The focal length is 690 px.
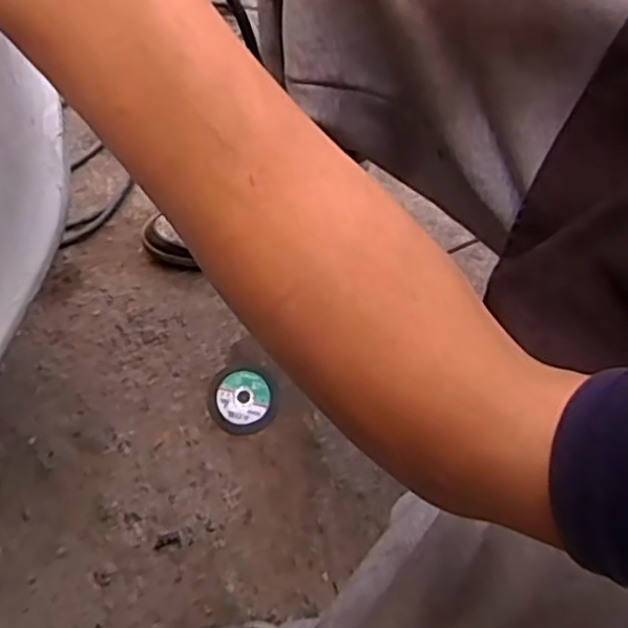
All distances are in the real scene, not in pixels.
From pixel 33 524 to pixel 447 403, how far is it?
2.590ft

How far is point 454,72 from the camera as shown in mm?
471

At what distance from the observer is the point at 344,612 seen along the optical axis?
37.2 cm

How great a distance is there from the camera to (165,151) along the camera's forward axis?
0.20 metres

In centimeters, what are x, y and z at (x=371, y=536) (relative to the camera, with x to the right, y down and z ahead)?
(6.9, 27.0, 84.7)

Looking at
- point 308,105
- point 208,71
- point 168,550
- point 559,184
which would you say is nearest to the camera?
point 208,71

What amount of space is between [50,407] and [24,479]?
0.09 m

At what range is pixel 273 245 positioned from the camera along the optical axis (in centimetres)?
20.8

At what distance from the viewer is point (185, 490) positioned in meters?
0.86

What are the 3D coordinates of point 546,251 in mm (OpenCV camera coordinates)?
(150, -40, 447)

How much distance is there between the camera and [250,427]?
890mm

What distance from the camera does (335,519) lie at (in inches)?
33.24

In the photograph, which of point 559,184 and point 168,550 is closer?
point 559,184

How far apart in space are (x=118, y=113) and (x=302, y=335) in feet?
0.28

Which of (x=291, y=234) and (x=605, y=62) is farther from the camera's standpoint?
(x=605, y=62)

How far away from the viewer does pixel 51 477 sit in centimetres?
87.5

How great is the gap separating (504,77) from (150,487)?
0.64 m

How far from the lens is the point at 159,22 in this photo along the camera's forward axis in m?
0.19

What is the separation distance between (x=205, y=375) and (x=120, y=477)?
0.17m

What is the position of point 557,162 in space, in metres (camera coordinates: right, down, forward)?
(0.160, -0.100, 0.454)

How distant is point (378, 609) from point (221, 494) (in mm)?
523

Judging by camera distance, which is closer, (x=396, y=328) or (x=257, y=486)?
(x=396, y=328)

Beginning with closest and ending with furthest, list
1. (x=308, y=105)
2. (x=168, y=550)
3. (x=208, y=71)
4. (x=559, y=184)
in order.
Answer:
(x=208, y=71)
(x=559, y=184)
(x=308, y=105)
(x=168, y=550)
